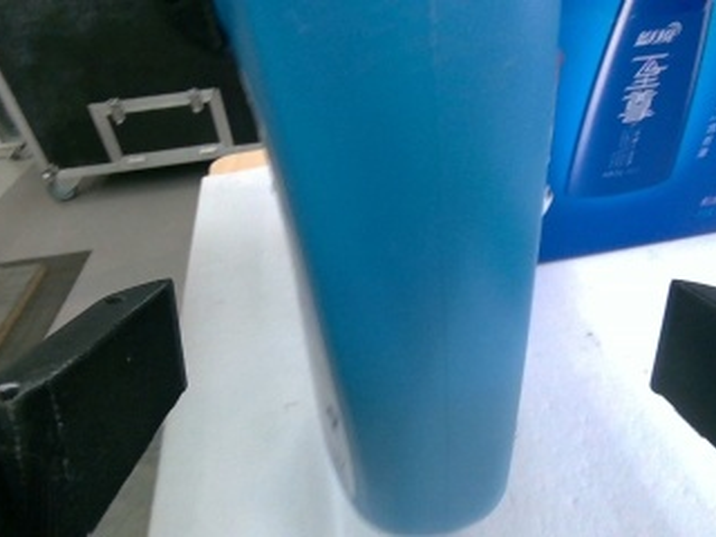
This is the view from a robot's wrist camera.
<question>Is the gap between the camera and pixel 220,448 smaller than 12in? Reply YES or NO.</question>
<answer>YES.</answer>
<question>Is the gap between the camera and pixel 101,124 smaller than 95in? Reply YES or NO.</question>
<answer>YES.</answer>
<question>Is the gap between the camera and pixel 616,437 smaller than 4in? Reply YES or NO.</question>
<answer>NO.</answer>
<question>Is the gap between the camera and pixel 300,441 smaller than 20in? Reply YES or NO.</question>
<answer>YES.</answer>
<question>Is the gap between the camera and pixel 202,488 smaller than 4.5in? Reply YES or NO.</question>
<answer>NO.</answer>
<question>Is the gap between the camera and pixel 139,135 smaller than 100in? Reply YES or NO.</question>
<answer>YES.</answer>
